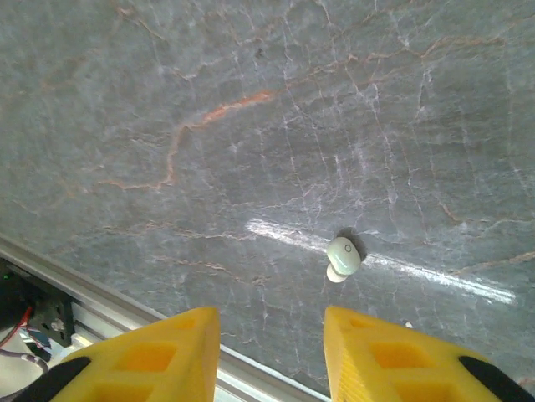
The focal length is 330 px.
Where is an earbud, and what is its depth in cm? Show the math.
Location: (344, 257)
Opposite edges: (343, 281), (344, 238)
Size in pixels = √((344 − 343)² + (281 − 238)²) = 43 px
Actual size ≈ 2.5 cm
Depth = focal length × actual size / size in pixels = 330 × 2.5 / 43 = 19.2 cm
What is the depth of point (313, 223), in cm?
19.6
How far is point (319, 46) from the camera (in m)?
0.170
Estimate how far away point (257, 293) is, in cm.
23.0
